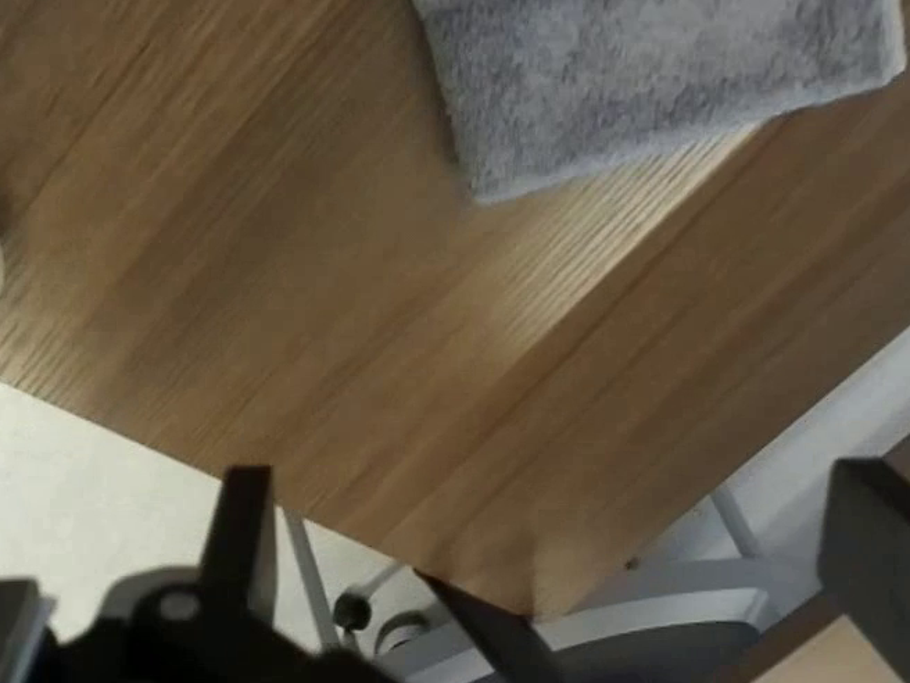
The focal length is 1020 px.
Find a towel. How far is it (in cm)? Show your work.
Pixel: (659, 13)
Edge pixels: (429, 47), (899, 4)
Size in the image = sqrt((899 - 429)^2 + (47 - 4)^2) = 472 px
Real size: about 16.3 cm
Depth = focal length * real size / size in the image = 1020 * 16.3 / 472 = 35.2 cm
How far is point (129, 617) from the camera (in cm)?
11.7
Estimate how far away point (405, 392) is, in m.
0.474
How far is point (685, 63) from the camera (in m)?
0.377
